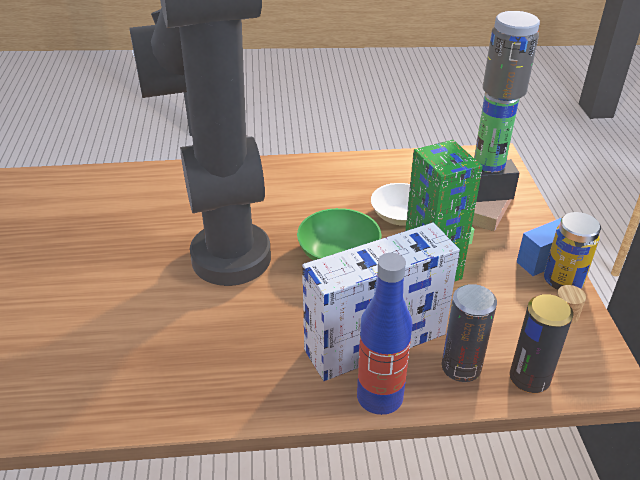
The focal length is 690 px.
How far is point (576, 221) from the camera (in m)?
0.99
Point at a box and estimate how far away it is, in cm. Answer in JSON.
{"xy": [354, 286], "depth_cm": 82.1}
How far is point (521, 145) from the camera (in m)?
3.06
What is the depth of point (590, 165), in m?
2.94
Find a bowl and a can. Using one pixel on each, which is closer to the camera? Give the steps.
Bowl: pixel (336, 232), depth: about 113.3 cm
Can: pixel (540, 342), depth: about 83.0 cm
Compare the depths: 83.0 < 113.3
Closer to the camera: can
